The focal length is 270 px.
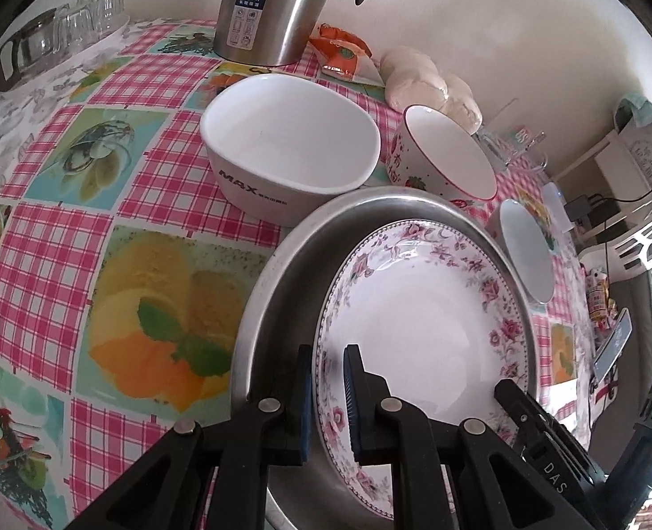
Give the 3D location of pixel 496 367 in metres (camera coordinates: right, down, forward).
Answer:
(0.133, 0.077, 0.171)

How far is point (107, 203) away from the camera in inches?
5.85

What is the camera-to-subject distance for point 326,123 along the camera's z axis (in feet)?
0.63

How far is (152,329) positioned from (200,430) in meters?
0.10

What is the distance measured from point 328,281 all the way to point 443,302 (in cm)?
9.8

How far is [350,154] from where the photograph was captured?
18.9cm

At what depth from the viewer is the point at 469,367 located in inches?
6.60

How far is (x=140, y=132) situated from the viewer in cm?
17.8

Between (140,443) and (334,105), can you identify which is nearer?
(140,443)

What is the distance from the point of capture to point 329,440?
91 millimetres

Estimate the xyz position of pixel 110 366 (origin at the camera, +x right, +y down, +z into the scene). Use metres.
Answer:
(-0.128, 0.058, 0.116)

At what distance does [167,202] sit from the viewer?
166 mm

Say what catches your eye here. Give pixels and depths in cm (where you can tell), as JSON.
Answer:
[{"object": "white MAX bowl", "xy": [289, 146], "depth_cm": 21.5}, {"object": "floral-rimmed white plate", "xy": [420, 315], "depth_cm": 16.3}, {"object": "pale blue bowl", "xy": [526, 253], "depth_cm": 25.2}, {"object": "orange packet", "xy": [344, 52], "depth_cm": 26.5}, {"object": "steel thermos", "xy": [269, 17]}, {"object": "strawberry bowl", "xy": [442, 159], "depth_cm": 25.8}]

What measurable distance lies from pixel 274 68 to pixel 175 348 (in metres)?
0.33

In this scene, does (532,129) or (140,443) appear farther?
(532,129)

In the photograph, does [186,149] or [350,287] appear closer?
[350,287]

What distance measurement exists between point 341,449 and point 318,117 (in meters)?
0.22

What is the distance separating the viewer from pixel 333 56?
0.873ft
